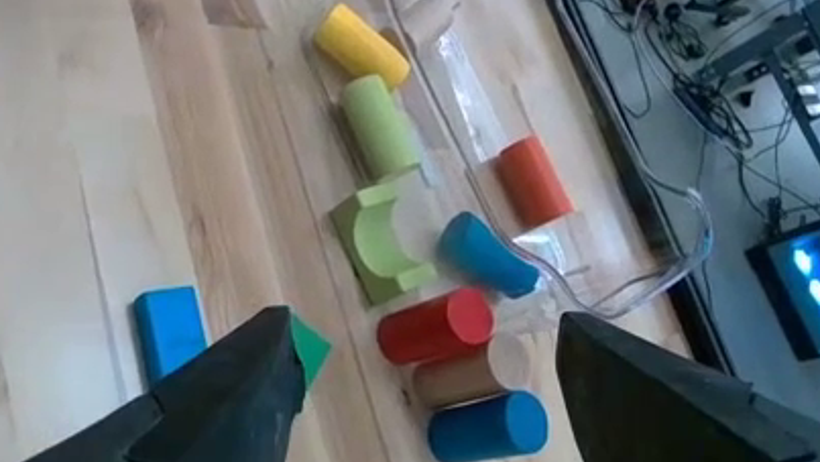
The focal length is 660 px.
**How much length does the yellow cylinder at (359, 41) have?
A. 1.4 centimeters
B. 6.1 centimeters
C. 2.9 centimeters**
B

**Find which of the blue cylinder at (485, 430) and the yellow cylinder at (359, 41) lies farther from the camera.
A. the blue cylinder
B. the yellow cylinder**
B

**The red cylinder at (434, 326) or the green cylinder at (377, 123): which one is farther away from the camera?
A. the green cylinder
B. the red cylinder**
A

**Please report the distance between the lens and the green arch.
A. 60.8 centimeters
B. 98.6 centimeters
C. 23.2 centimeters
D. 37.5 centimeters**
D

